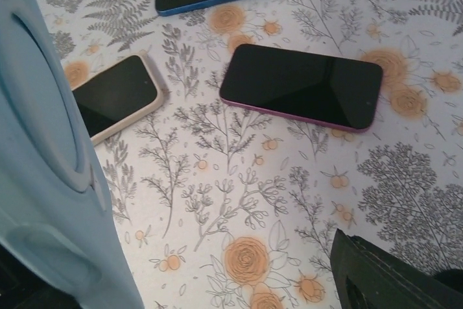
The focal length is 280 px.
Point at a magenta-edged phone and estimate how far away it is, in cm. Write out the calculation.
Pixel: (301, 84)
Edges: (227, 68), (377, 100)
Span in pixels = √((377 - 227)² + (100 - 68)²) = 153 px
Real span ≈ 14.6 cm
Distance from the camera = focal length × real span / span in pixels = 280 × 14.6 / 153 = 26.7 cm
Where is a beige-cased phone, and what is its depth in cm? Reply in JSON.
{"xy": [117, 95], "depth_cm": 30.2}
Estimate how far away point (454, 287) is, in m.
0.202
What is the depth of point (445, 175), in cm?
22.9
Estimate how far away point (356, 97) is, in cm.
25.3
